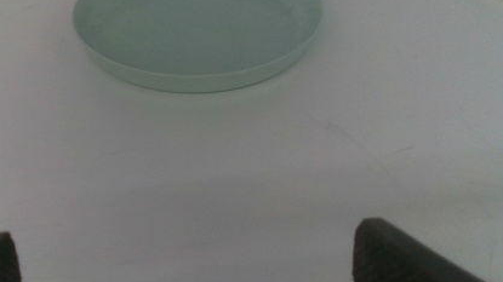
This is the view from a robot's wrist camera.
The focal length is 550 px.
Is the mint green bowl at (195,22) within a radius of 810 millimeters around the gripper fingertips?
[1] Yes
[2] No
[1]

